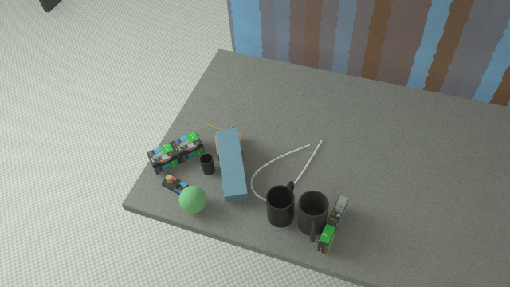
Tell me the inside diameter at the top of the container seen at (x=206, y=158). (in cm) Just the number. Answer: 3.2
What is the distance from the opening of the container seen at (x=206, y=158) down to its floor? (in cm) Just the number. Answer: 4.8
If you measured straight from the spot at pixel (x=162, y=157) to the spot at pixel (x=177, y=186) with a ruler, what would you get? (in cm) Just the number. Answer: 8.5
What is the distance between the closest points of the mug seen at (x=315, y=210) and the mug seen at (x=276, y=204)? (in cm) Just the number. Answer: 0.9
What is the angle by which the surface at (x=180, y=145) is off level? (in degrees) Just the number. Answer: 0
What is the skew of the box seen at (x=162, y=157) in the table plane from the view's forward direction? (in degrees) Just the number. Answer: 65
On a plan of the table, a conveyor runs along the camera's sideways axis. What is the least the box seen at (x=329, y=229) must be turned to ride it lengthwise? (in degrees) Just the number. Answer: 63
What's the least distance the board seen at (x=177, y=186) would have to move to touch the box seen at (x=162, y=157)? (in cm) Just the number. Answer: 2.3
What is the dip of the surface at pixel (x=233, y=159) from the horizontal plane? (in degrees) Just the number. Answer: 14
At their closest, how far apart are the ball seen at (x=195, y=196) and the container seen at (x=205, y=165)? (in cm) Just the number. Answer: 6.1
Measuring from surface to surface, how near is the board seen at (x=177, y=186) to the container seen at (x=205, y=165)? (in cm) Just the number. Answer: 5.2
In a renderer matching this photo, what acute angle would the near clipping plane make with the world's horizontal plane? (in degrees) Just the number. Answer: 38
